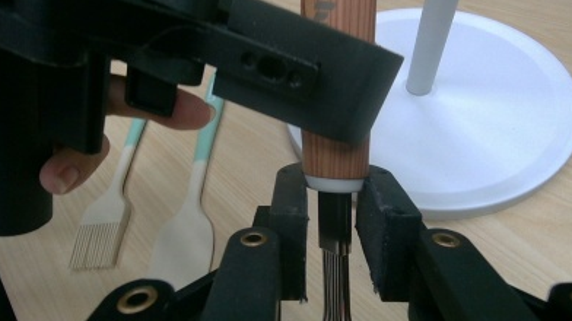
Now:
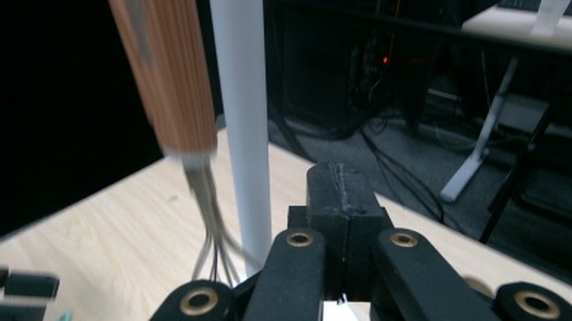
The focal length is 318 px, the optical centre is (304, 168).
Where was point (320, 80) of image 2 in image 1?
out of view
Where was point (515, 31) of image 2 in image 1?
out of view
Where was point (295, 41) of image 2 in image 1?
out of view
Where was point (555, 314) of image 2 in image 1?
on the gripper
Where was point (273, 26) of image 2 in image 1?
out of view
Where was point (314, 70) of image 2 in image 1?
out of view
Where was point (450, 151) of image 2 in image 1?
out of view
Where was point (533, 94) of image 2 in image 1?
out of view
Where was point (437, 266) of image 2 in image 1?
on the gripper
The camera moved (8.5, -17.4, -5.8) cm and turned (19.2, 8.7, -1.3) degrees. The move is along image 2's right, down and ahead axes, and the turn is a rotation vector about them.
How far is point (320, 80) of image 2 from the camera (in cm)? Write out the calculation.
Same point in image 1: out of view, so can't triangulate
Depth by eye ≈ 170.9 cm
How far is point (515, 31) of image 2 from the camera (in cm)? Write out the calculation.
Same point in image 1: out of view, so can't triangulate
Depth by eye ≈ 93.9 cm
